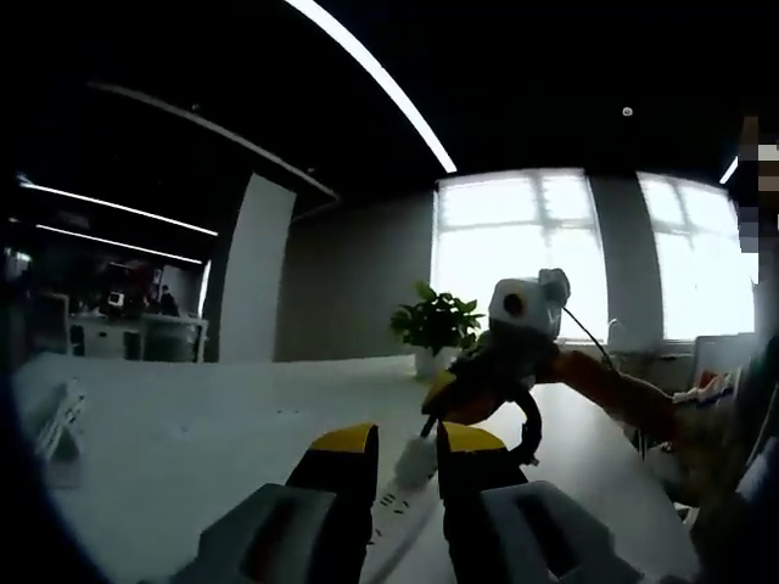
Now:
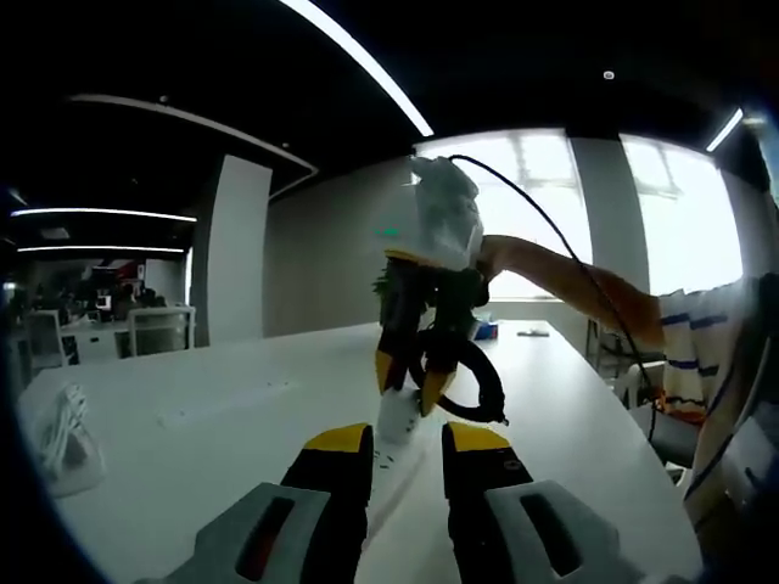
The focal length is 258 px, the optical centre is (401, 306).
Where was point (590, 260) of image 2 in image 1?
[606, 303]
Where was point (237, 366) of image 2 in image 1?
[247, 388]
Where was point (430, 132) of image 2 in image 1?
[453, 168]
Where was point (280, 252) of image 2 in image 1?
[298, 277]
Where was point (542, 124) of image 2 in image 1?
[561, 164]
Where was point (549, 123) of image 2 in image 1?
[568, 164]
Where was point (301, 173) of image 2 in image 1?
[324, 200]
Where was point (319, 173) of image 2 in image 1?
[342, 202]
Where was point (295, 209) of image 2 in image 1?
[315, 236]
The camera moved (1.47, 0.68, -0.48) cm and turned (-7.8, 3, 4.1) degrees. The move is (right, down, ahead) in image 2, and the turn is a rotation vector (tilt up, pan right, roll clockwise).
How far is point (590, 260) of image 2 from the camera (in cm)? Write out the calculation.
In image 1: (606, 303)
Lens distortion: too large to triangulate
Depth ≈ 182.4 cm
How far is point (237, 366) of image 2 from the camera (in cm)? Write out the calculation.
In image 1: (247, 388)
Lens distortion: too large to triangulate
Depth ≈ 54.2 cm
